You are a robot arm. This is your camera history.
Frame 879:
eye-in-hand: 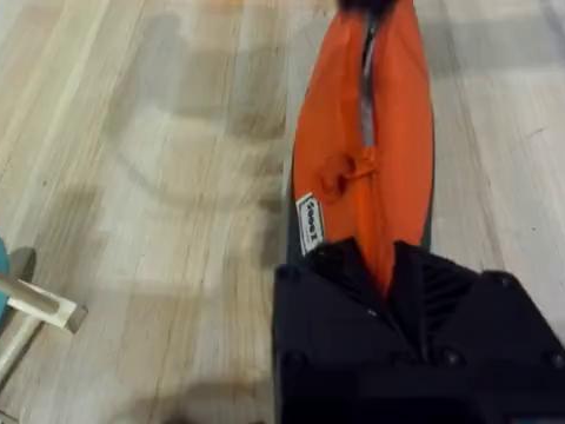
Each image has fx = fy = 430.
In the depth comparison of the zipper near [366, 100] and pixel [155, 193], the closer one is the zipper near [366, 100].
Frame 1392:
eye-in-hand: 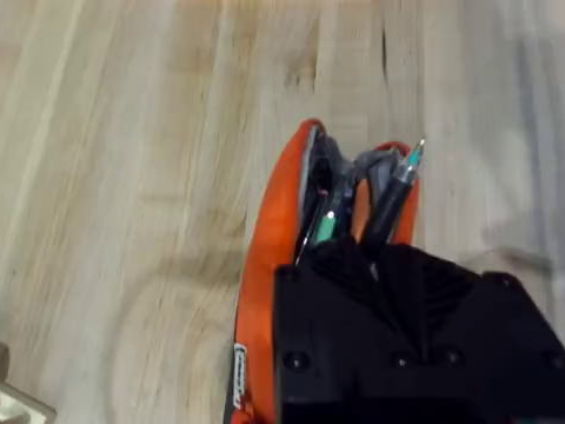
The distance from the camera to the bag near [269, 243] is 9.0 in.
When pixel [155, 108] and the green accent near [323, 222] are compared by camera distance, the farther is pixel [155, 108].
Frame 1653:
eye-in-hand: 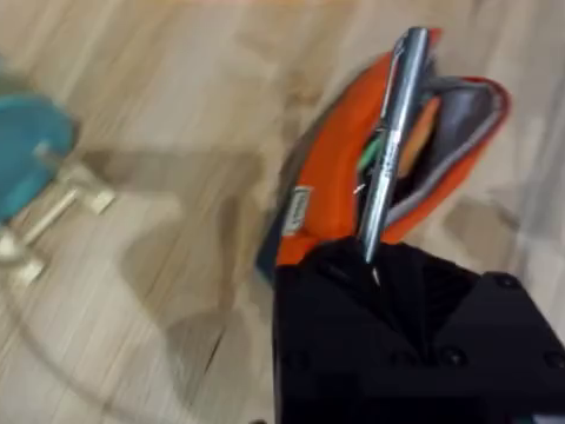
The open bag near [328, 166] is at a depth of 12.1 in.
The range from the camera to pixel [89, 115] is 12.9 in.
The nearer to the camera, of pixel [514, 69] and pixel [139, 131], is pixel [139, 131].
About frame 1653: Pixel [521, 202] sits 16.4 in from the camera.
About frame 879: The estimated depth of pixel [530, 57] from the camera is 13.8 in.
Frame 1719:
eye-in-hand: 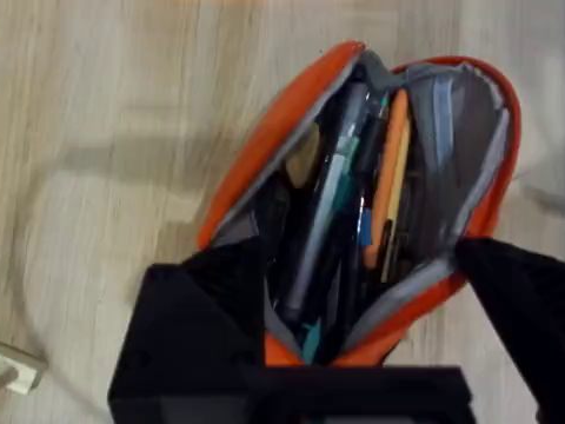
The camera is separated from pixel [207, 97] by 11.1 in.
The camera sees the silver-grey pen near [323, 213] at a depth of 9.6 in.
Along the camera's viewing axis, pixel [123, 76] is 10.8 in out.
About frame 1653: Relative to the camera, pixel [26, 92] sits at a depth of 9.1 in.
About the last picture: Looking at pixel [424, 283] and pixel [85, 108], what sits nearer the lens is pixel [424, 283].
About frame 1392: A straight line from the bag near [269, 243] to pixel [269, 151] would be 5.5 in long.
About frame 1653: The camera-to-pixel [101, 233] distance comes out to 12.7 in.
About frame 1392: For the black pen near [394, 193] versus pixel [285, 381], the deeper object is the black pen near [394, 193].
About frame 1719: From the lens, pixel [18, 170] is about 10.3 in away.
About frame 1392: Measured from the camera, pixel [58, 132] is 14.2 in away.
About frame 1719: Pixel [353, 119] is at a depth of 9.9 in.
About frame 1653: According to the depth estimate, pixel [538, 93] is 17.0 in from the camera.
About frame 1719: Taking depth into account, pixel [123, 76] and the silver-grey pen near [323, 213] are 6.2 in apart.
